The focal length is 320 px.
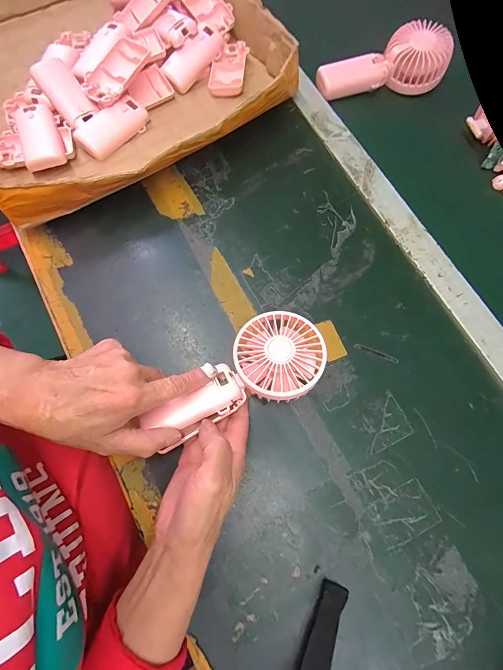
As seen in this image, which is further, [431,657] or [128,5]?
[128,5]

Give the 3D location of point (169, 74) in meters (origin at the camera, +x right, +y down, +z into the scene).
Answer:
(-0.110, -0.349, 0.427)

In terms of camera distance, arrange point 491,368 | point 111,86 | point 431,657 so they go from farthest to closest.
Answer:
point 111,86, point 491,368, point 431,657

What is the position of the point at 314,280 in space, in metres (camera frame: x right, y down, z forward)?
(0.074, -0.065, 0.377)

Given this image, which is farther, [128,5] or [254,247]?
[128,5]

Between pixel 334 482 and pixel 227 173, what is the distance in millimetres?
385

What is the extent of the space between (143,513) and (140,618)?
7.9cm

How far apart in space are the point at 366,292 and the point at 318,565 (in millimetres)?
287

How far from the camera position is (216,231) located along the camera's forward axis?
0.390m

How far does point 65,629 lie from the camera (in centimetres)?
21.0

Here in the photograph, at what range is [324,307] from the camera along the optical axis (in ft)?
1.213

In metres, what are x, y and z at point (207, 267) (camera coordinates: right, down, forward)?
(-0.052, -0.080, 0.376)

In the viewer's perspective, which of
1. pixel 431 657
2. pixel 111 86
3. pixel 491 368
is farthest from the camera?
pixel 111 86

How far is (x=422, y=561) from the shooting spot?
0.992 feet

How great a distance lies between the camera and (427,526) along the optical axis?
311mm

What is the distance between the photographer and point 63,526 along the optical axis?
26.9cm

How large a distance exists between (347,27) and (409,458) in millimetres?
856

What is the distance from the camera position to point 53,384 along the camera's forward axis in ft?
0.773

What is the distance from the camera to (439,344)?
1.181 feet

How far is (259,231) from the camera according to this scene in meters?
0.390

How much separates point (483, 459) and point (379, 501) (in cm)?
11.9

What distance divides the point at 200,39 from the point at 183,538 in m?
0.568

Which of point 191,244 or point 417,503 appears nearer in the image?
point 417,503
